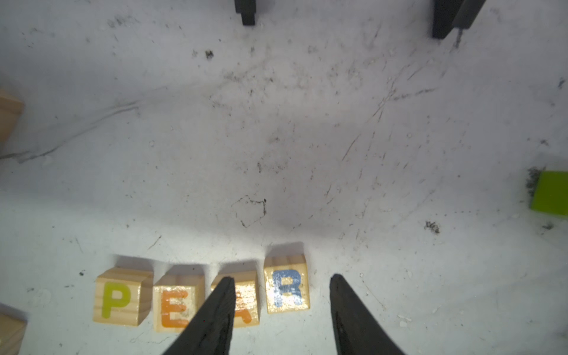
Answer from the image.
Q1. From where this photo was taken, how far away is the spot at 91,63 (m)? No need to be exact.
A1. Approx. 0.14 m

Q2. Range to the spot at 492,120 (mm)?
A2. Approx. 152 mm

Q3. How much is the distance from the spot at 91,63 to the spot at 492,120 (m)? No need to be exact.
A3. Approx. 0.30 m

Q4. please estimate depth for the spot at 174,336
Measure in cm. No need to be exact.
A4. Approx. 15 cm

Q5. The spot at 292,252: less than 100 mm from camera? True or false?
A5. False

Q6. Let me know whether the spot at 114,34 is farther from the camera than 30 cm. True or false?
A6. False

